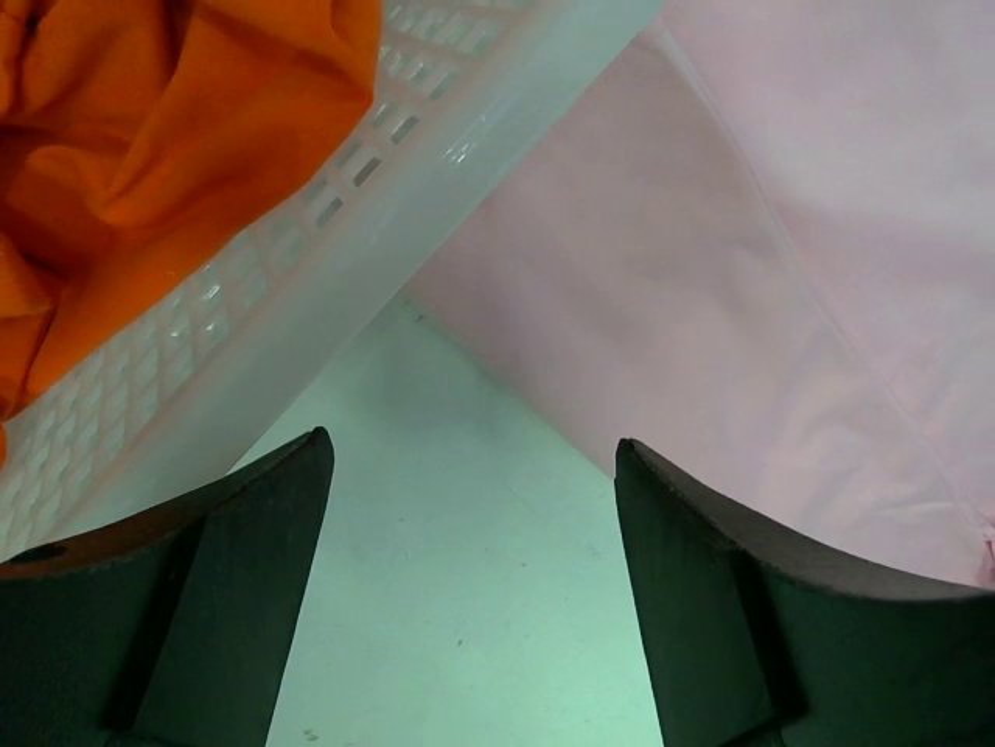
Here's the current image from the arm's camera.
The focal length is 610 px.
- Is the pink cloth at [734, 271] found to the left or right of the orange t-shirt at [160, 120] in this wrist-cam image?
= right
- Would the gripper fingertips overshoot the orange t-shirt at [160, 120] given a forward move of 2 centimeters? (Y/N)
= N
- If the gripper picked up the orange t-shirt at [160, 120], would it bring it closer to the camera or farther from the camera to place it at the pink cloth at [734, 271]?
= farther
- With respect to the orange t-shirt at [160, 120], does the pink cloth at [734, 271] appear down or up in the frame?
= down
